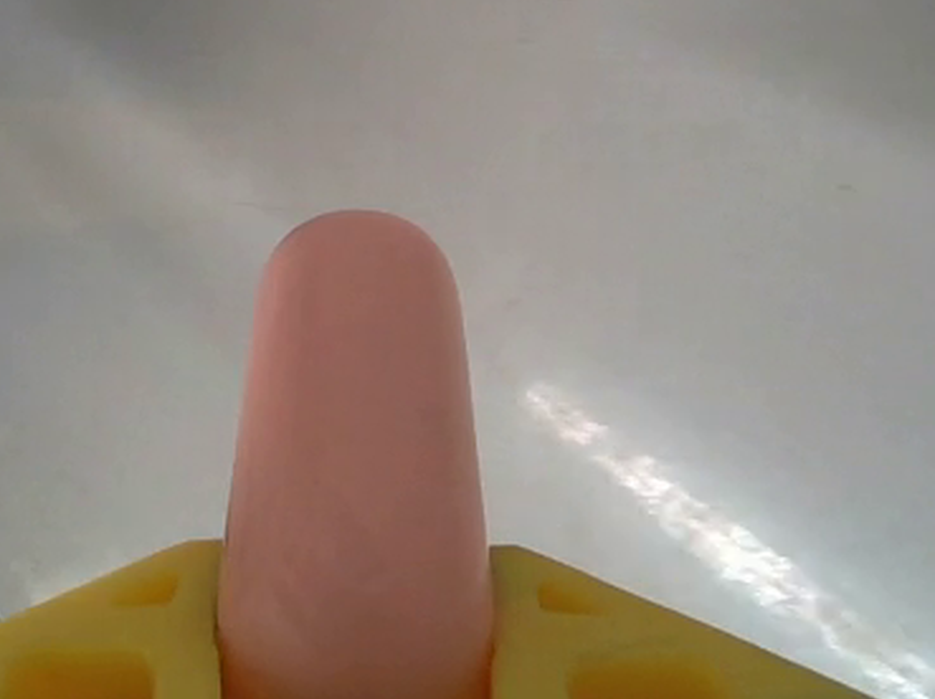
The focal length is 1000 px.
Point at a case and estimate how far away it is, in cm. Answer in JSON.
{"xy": [348, 474], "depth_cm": 7.6}
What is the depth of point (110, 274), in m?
0.33
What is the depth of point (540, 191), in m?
0.20
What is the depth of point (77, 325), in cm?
35.2
